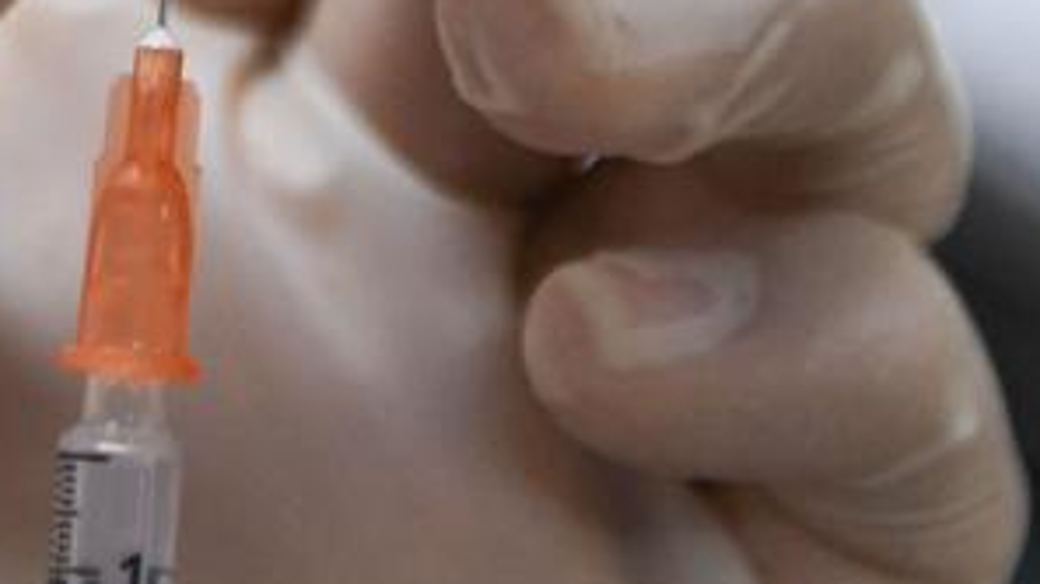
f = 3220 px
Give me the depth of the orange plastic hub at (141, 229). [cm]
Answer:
The orange plastic hub at (141, 229) has a depth from the camera of 17.5 cm.
